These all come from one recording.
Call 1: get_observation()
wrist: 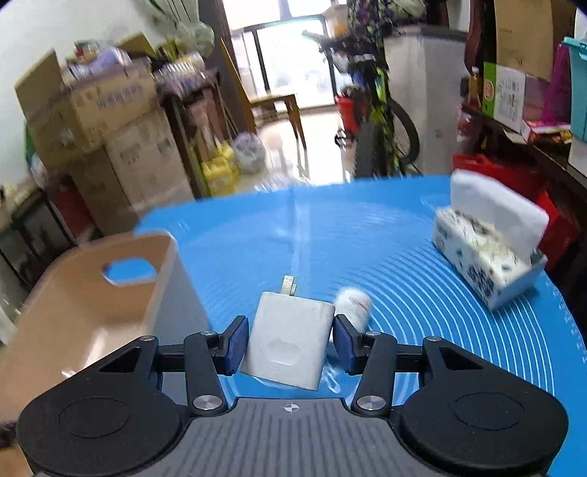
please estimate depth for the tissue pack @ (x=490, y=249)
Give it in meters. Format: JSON {"value_m": 0.242}
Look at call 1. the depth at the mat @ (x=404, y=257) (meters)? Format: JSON {"value_m": 0.330}
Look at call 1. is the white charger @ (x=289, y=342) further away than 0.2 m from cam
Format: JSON {"value": false}
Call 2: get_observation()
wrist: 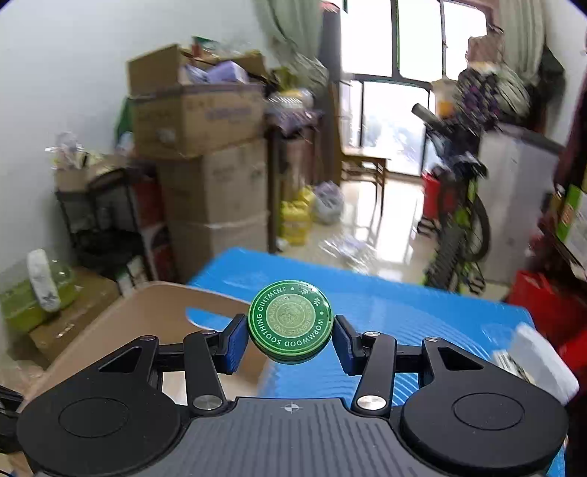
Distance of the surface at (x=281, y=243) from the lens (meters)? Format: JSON {"value_m": 1.500}
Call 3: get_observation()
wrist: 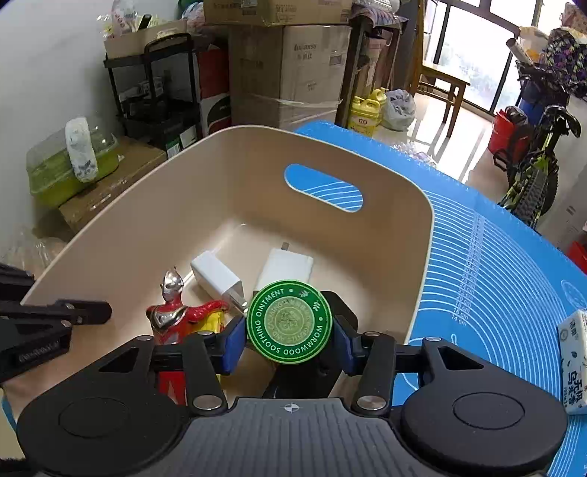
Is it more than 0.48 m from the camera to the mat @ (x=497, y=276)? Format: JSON {"value": false}
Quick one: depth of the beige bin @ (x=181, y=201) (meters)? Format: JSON {"value_m": 0.232}
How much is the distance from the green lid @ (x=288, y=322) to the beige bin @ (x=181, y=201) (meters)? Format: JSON {"value_m": 0.157}
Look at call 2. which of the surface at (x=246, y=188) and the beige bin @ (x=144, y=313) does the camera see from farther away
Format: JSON {"value": "surface at (x=246, y=188)"}
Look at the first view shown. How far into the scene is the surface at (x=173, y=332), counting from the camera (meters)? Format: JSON {"value_m": 0.193}
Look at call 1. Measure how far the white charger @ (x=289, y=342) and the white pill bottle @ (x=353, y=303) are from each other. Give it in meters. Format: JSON {"value_m": 0.142}
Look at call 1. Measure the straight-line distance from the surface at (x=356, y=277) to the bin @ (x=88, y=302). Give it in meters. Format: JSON {"value_m": 0.346}
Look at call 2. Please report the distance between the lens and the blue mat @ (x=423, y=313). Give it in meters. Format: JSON {"value_m": 0.433}
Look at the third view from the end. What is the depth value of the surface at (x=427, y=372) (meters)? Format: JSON {"value_m": 0.070}
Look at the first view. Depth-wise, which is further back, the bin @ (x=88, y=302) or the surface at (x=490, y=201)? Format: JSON {"value": "bin @ (x=88, y=302)"}
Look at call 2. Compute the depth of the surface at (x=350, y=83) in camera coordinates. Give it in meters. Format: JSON {"value_m": 2.488}
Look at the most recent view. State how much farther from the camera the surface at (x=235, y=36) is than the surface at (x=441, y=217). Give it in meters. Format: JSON {"value_m": 0.362}
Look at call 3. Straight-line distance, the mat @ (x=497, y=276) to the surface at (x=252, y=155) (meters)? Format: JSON {"value_m": 0.339}
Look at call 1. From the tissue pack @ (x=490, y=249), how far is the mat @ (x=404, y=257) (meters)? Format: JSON {"value_m": 0.113}
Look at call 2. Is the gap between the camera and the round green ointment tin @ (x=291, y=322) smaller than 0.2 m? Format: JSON {"value": true}
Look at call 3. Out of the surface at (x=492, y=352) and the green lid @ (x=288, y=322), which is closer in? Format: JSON {"value": "green lid @ (x=288, y=322)"}
